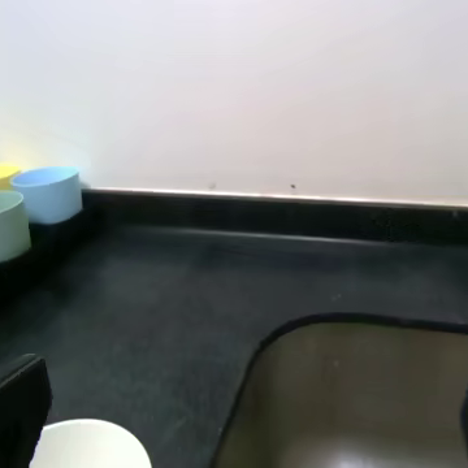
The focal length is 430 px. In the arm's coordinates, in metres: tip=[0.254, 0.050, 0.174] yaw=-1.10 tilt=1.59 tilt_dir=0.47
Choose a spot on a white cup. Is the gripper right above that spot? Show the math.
White cup: at (90, 446)
Spot straight below the gripper: below the picture
Offset right in the picture ~ -0.081 m
Offset up in the picture ~ 0.054 m
Picture right, in the arm's axes = (cos(yaw), sin(yaw)) = (cos(-1.10), sin(-1.10)) = (0.454, -0.891)
Picture up, in the arm's axes = (-sin(yaw), cos(yaw)) = (0.891, 0.454)
Move = offset right * picture right + offset up * picture up = -0.081 * (0.454, -0.891) + 0.054 * (0.891, 0.454) = (0.011, 0.097) m
New position = tip + move = (0.254, 0.050) + (0.011, 0.097) = (0.265, 0.147) m
Length of the move = sqrt(0.011**2 + 0.097**2) = 0.098 m
Lined up (within 0.02 m)? 0.098 >= 0.02, so no
